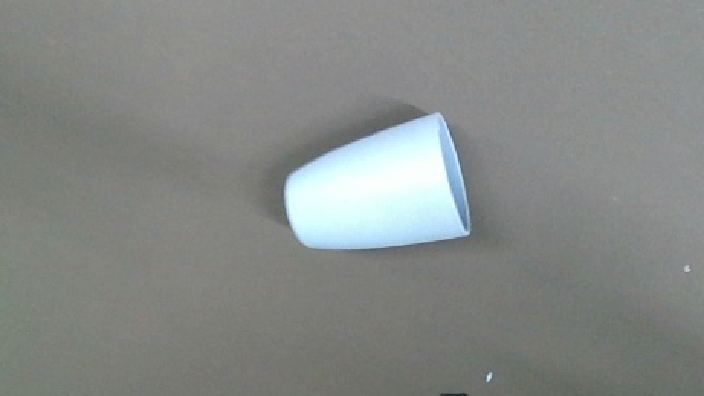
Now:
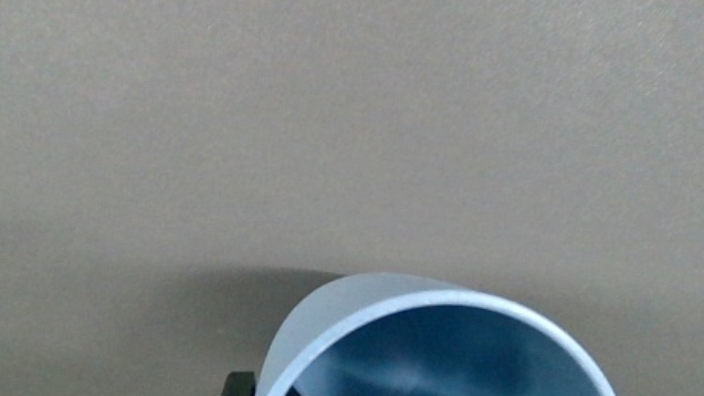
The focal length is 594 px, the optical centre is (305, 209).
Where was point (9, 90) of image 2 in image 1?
[188, 34]
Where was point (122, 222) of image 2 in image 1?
[226, 111]
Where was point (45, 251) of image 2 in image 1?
[187, 114]
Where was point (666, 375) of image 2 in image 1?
[479, 269]
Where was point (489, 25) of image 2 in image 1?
[431, 62]
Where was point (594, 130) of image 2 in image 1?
[474, 132]
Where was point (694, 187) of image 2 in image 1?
[521, 177]
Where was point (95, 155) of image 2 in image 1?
[221, 75]
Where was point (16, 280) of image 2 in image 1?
[171, 124]
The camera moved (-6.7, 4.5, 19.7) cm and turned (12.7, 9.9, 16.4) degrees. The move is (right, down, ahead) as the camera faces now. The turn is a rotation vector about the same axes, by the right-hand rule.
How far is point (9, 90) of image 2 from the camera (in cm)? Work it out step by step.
In image 1: (188, 34)
Lens distortion: small
With the camera's turn undone = (188, 34) rotated by (-12.7, -9.9, -16.4) degrees = (56, 219)
Disparity in y = 219 - 90 = 129 px
Pixels from centre = 219 - 209 = 10 px
Depth = (focal length * move down - pixels from centre * move ahead) / disparity = (594 * 4.5 - 10 * 19.7) / 129 = (2673 - 197) / 129 = 2476 / 129 = 19.2 cm
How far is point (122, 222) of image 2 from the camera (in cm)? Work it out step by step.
In image 1: (226, 111)
Lens distortion: small
With the camera's turn undone = (226, 111) rotated by (-12.7, -9.9, -16.4) degrees = (113, 283)
Disparity in y = 283 - 222 = 61 px
Pixels from centre = 283 - 209 = 74 px
Depth = (focal length * move down - pixels from centre * move ahead) / disparity = (594 * 4.5 - 74 * 19.7) / 61 = (2673 - 1457.8) / 61 = 1215.2 / 61 = 19.9 cm
